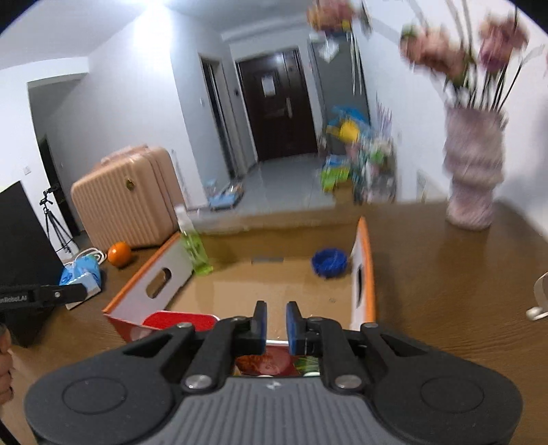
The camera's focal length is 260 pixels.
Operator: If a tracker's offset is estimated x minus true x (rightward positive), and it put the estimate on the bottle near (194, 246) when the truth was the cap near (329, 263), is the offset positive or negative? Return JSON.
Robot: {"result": "negative"}
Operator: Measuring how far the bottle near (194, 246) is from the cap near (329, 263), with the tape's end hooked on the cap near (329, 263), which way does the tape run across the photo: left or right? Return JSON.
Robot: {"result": "left"}
